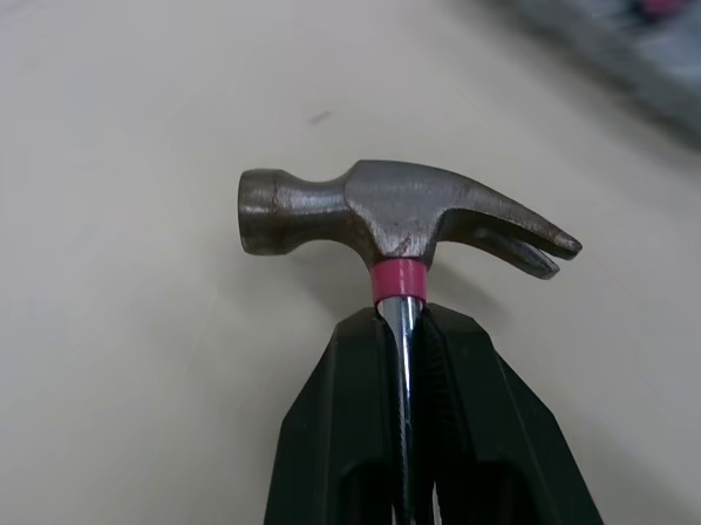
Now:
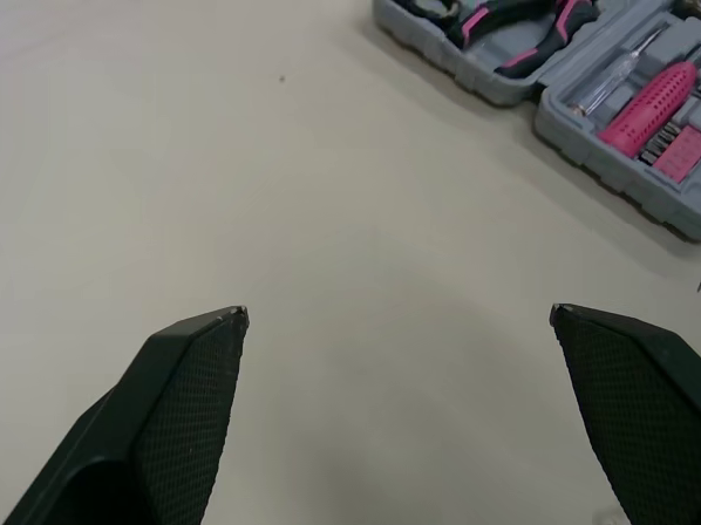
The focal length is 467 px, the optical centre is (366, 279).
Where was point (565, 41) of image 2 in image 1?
out of view
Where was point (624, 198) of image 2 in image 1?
out of view
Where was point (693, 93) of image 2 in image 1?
out of view
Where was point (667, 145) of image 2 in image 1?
out of view
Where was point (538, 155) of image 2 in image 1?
out of view
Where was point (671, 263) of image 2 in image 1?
out of view
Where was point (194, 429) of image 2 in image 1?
on the gripper
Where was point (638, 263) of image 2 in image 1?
out of view
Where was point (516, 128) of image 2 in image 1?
out of view
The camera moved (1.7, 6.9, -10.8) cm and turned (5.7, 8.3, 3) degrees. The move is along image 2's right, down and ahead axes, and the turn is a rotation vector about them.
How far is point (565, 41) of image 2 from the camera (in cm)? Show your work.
In image 1: out of view, so can't triangulate
Depth ~ 27.4 cm
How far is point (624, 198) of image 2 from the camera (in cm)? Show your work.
In image 1: out of view, so can't triangulate
Depth ~ 24.0 cm
